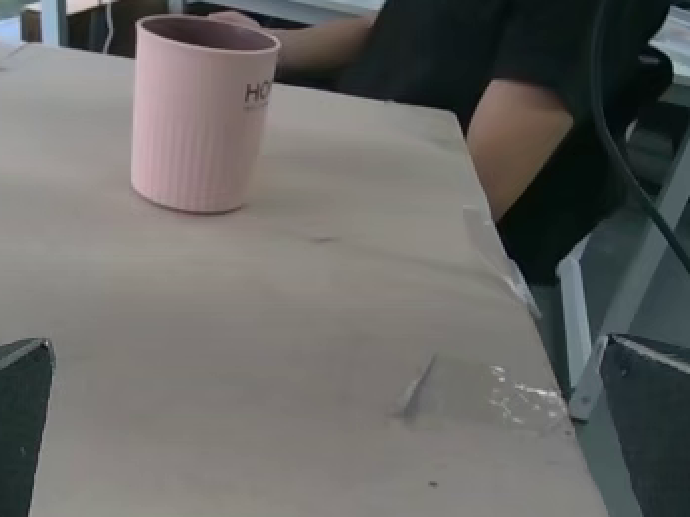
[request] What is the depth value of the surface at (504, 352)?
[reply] 36.6 centimeters.
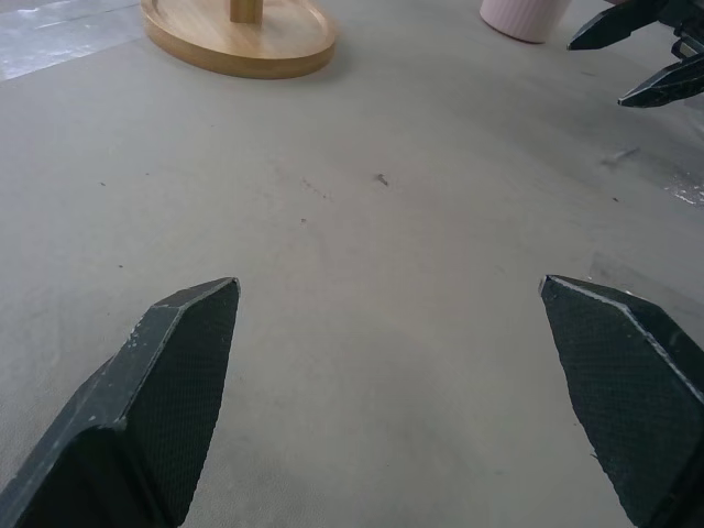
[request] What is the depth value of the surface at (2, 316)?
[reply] 12.8 centimeters.
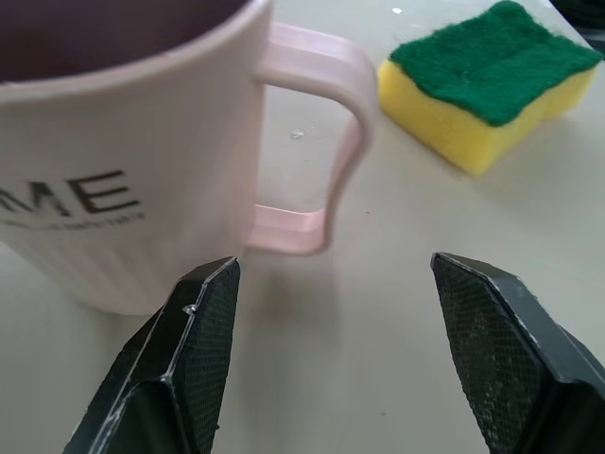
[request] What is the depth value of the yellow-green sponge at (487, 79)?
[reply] 19.0 centimeters.
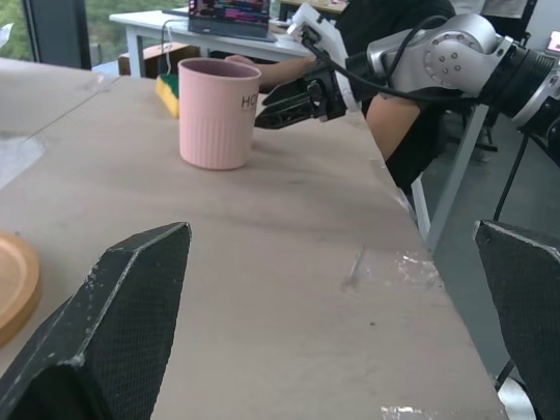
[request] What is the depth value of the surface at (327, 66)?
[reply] 40.3 centimeters.
